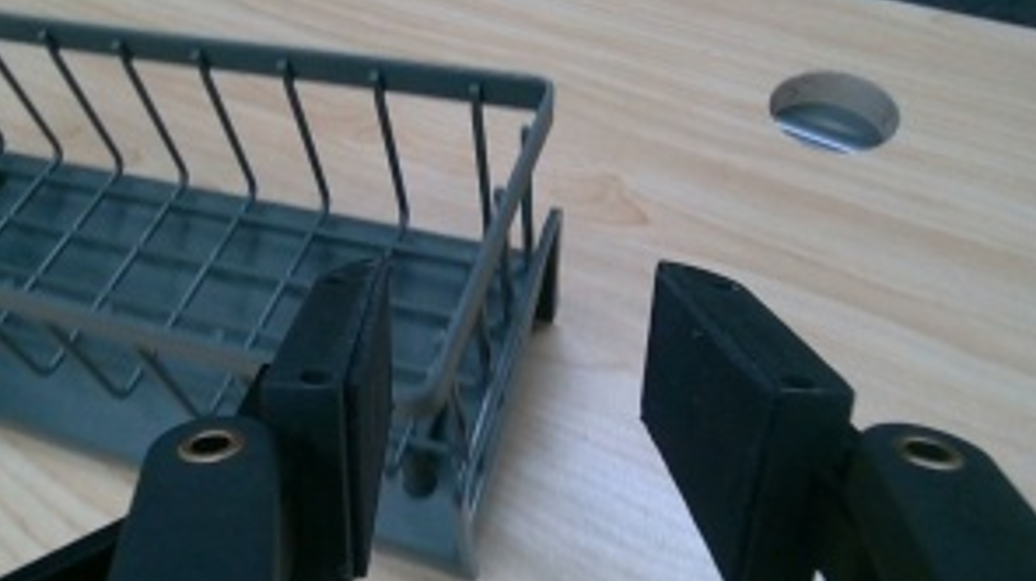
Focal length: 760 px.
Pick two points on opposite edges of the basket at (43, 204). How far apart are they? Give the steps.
True span ≈ 13.0 cm
Opposite edges: (66, 438), (186, 39)
Span in pixels = √((186 − 66)² + (438 − 39)²) = 417 px
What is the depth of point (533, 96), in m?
0.184
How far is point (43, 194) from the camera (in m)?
0.275
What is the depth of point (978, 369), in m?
0.238
